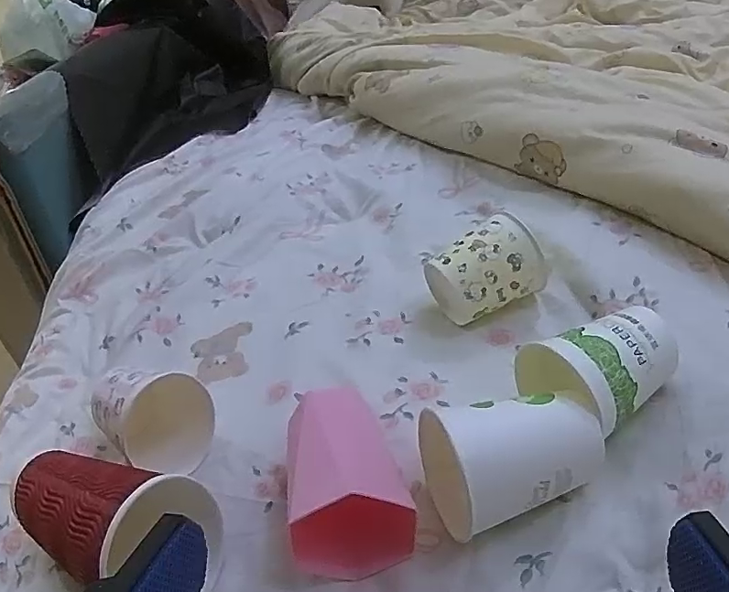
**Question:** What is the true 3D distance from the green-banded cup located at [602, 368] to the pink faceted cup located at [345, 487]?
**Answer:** 0.146 m

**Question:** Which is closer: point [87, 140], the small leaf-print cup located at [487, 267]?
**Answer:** the small leaf-print cup located at [487, 267]

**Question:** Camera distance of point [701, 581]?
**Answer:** 0.080 m

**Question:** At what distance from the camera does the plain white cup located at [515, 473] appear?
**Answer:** 0.246 m

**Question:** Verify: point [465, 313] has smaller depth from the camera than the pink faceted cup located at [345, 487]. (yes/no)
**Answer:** no

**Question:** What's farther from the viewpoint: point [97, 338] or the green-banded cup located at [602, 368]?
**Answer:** point [97, 338]

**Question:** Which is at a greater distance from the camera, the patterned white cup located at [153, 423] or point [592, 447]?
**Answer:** the patterned white cup located at [153, 423]

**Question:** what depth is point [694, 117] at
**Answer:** 0.472 m

